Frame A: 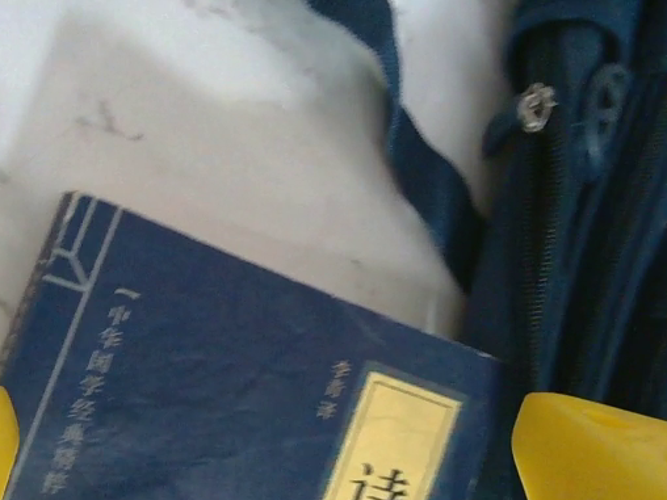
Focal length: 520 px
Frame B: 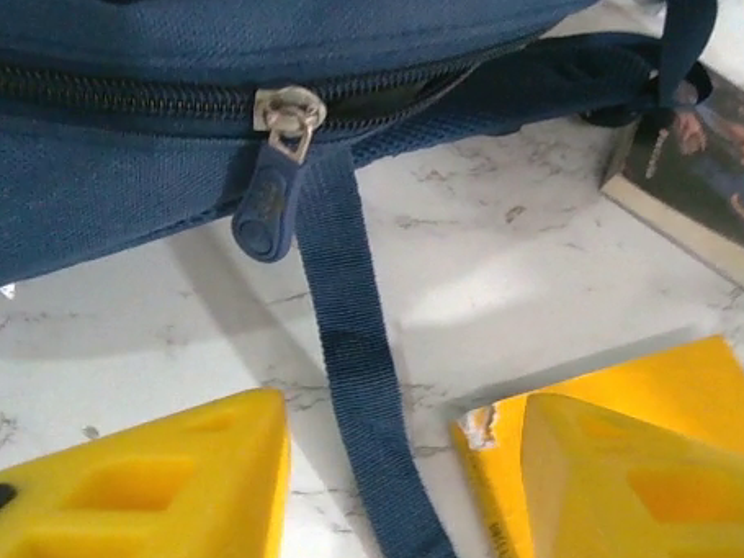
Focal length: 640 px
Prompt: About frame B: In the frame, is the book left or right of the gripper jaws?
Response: Right.

